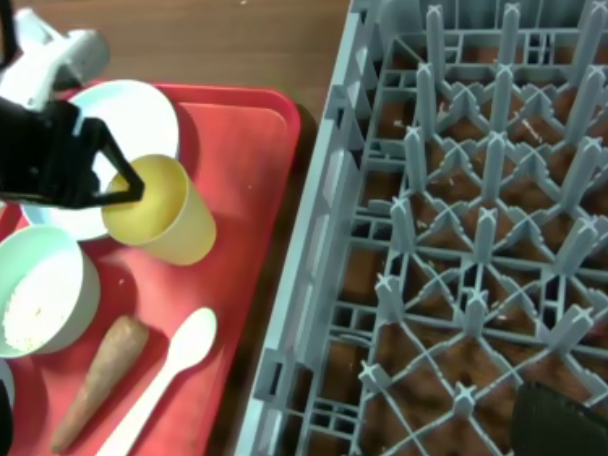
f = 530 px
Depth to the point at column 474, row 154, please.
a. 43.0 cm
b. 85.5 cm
a
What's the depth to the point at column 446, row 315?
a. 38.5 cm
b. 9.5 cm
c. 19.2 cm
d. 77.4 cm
a
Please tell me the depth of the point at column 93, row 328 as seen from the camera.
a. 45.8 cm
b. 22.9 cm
a
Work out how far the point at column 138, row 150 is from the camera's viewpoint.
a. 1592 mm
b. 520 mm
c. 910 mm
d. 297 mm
b
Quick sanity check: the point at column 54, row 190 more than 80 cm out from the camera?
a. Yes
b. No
b
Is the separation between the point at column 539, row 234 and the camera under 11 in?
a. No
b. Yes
a
